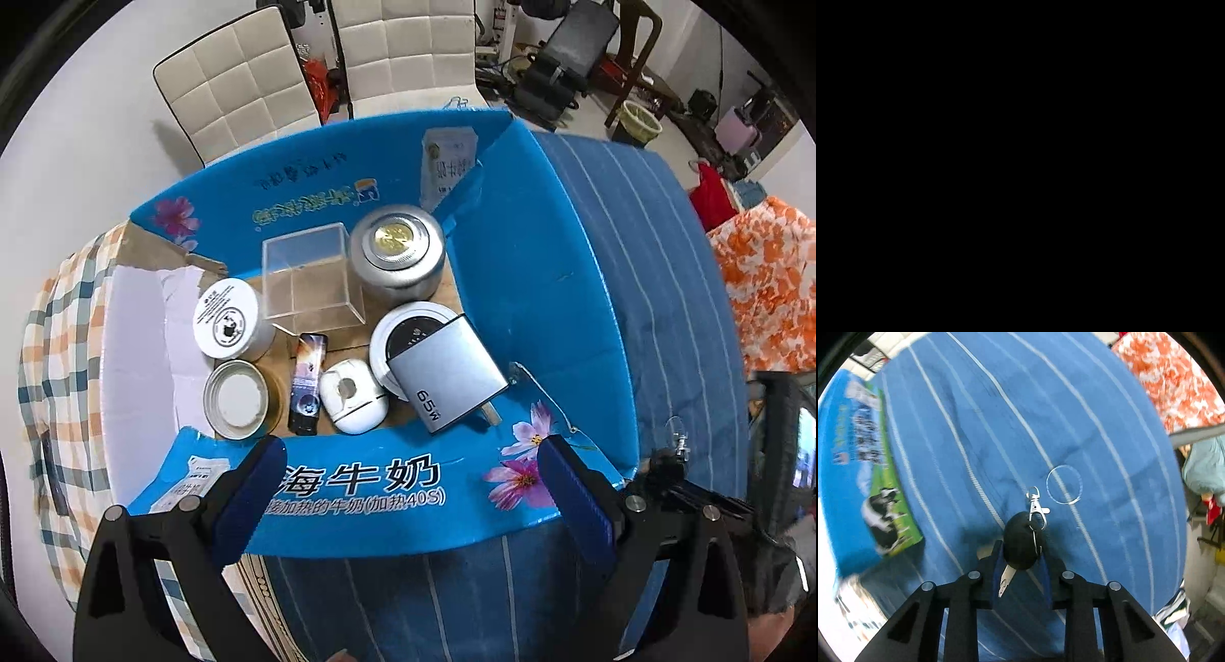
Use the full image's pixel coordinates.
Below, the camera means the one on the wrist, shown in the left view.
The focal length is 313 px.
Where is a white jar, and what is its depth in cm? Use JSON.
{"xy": [230, 318], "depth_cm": 21.8}
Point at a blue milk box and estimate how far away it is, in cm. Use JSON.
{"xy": [388, 483], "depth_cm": 17.4}
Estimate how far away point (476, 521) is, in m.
0.13
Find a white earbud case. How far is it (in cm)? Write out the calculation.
Pixel: (351, 393)
Edge pixels: (335, 362), (370, 431)
Size in pixels = √((370 − 335)² + (431 − 362)²) = 77 px
Physical size ≈ 5.7 cm
Distance from the camera = focal length × physical size ÷ size in pixels = 313 × 5.7 ÷ 77 = 23.2 cm
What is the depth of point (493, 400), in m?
0.22
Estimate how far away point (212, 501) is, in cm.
6.7
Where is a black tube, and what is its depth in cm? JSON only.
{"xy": [309, 382], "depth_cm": 23.9}
